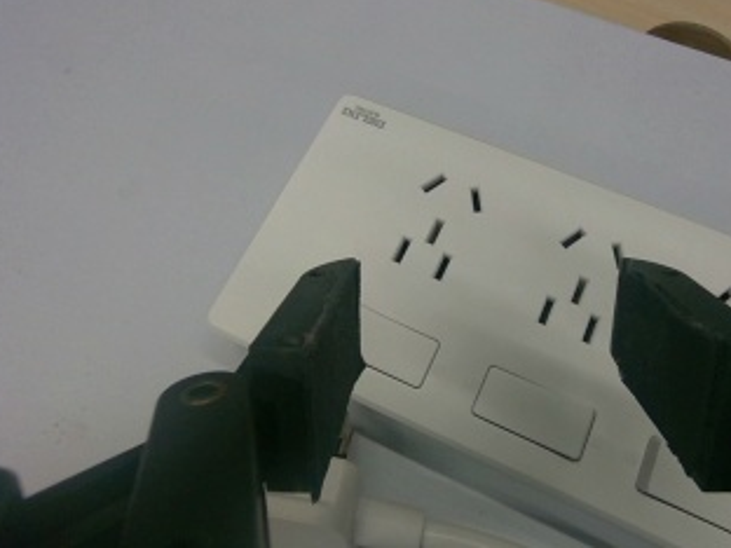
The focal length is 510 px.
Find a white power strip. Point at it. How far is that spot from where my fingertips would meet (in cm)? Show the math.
Where the fingertips would meet: pixel (482, 296), depth: about 11.2 cm
White power strip: pixel (486, 237), depth: about 14.7 cm
Forward = object depth - fingertip depth = 14.7 - 11.2 = 3.5 cm
Right of the fingertips: about 0.4 cm
Down from the fingertips: about -1.5 cm
Distance = sqrt(forward^2 + right^2 + down^2) = sqrt(3.5^2 + 0.4^2 + (-1.5)^2) = 3.8 cm
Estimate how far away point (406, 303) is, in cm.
14.1
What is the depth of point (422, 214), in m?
0.150
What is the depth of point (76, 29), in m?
0.210
